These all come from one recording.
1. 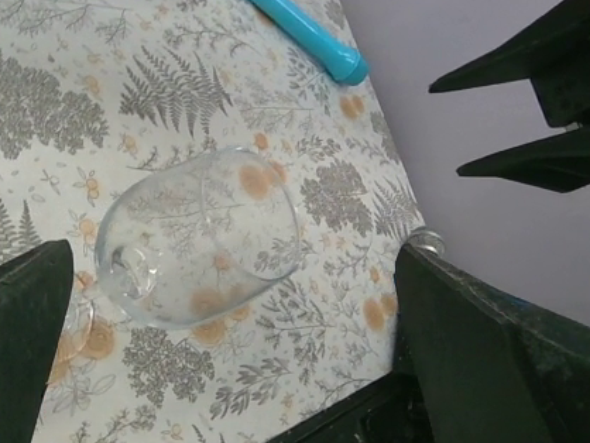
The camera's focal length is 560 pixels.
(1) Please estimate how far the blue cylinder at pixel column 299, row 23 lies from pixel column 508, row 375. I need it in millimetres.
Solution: 689mm
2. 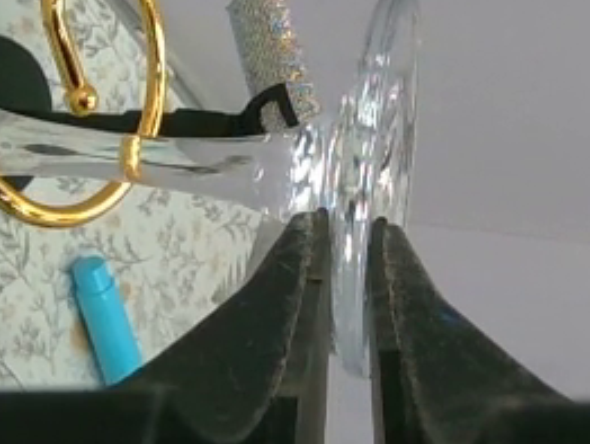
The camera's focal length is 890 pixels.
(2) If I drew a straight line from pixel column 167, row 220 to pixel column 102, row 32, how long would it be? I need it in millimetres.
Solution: 198mm
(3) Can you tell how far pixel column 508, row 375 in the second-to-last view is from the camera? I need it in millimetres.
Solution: 93mm
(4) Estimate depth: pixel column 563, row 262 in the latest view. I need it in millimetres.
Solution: 966mm
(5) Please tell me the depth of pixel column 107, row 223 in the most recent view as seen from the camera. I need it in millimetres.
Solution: 756mm
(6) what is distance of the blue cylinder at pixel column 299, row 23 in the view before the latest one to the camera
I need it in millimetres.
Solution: 720mm
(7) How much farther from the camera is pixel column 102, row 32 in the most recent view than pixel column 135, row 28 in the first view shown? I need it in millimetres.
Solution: 212mm
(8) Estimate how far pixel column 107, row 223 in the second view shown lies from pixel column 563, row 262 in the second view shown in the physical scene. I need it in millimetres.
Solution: 502mm
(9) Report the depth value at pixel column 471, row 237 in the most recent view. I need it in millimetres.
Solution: 1016mm
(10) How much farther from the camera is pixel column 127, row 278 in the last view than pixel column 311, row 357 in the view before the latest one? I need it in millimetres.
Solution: 244mm
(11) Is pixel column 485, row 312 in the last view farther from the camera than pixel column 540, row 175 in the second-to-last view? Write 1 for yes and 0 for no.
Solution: 1
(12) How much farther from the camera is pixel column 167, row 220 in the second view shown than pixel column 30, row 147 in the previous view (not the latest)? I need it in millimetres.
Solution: 461mm
